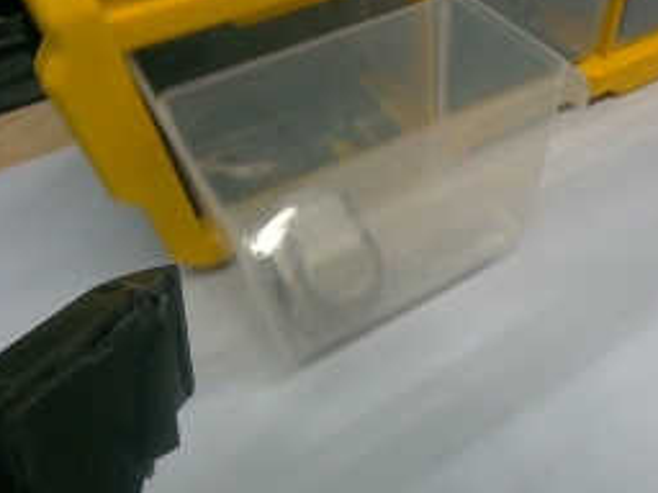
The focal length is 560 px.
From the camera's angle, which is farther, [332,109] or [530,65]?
[332,109]

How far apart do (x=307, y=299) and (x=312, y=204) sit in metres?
0.051

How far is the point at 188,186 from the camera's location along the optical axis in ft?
0.758

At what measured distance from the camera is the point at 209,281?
0.270 meters

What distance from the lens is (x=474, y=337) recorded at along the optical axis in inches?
8.99

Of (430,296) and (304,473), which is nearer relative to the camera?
(304,473)

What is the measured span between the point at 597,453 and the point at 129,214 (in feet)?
0.819

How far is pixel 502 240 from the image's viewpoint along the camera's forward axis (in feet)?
0.772

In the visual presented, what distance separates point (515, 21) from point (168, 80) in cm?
16.2

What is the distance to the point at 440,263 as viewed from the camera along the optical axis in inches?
8.77

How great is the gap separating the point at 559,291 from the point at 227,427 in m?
0.150

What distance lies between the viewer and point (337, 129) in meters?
0.234

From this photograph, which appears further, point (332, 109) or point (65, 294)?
point (65, 294)

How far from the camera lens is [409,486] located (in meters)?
0.194

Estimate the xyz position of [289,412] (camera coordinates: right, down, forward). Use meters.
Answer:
(-0.015, 0.065, 0.221)

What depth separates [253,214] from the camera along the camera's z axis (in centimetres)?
14.7

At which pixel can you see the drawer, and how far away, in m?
(381, 181), 0.159 m

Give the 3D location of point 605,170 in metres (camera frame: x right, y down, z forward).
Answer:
(0.147, -0.041, 0.281)
